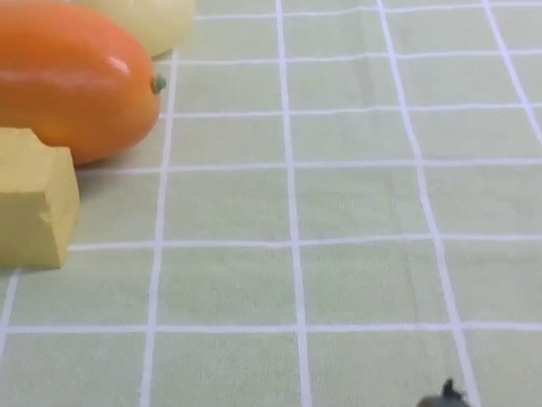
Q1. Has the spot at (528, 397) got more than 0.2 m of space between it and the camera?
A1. Yep

